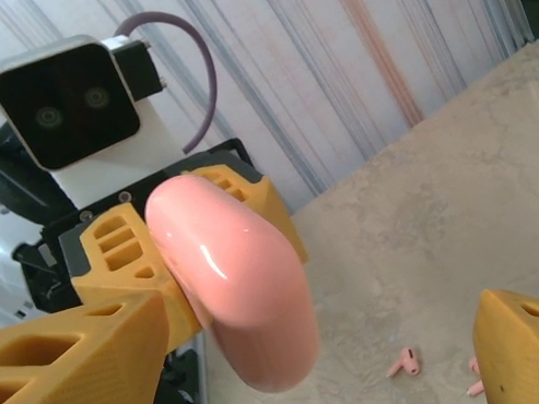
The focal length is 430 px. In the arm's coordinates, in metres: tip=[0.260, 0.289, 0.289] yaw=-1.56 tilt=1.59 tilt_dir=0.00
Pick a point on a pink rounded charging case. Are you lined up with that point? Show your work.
Pink rounded charging case: at (236, 268)
Spot straight below the gripper: (320, 310)
Error right in the picture ~ -0.008 m
Error up in the picture ~ -0.003 m
Picture right, in the arm's axes = (cos(yaw), sin(yaw)) = (cos(-1.56), sin(-1.56)) = (0.011, -1.000)
Picture up, in the arm's axes = (-sin(yaw), cos(yaw)) = (1.000, 0.011)
Move = error right * picture right + error up * picture up = -0.008 * (0.011, -1.000) + (-0.003) * (1.000, 0.011) = (-0.003, 0.008) m
Target = tip + move = (0.260, 0.289) + (-0.003, 0.008) = (0.257, 0.297) m
Length of the move = sqrt((-0.003)**2 + 0.008**2) = 0.009 m
Lined up (within 0.02 m)? 0.009 < 0.02, so yes
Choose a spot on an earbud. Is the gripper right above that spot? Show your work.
Earbud: at (409, 363)
Spot straight below the gripper: (320, 310)
Error right in the picture ~ -0.059 m (measured parallel to the ground, though from here the point appears right of the landing spot)
Error up in the picture ~ 0.191 m (measured parallel to the ground, though from here the point appears below the landing spot)
Picture right, in the arm's axes = (cos(yaw), sin(yaw)) = (cos(-1.56), sin(-1.56)) = (0.011, -1.000)
Picture up, in the arm's axes = (-sin(yaw), cos(yaw)) = (1.000, 0.011)
Move = error right * picture right + error up * picture up = -0.059 * (0.011, -1.000) + 0.191 * (1.000, 0.011) = (0.190, 0.061) m
Target = tip + move = (0.260, 0.289) + (0.190, 0.061) = (0.450, 0.350) m
Length of the move = sqrt(0.190**2 + 0.061**2) = 0.200 m
Lined up (within 0.02 m)? 0.200 >= 0.02, so no
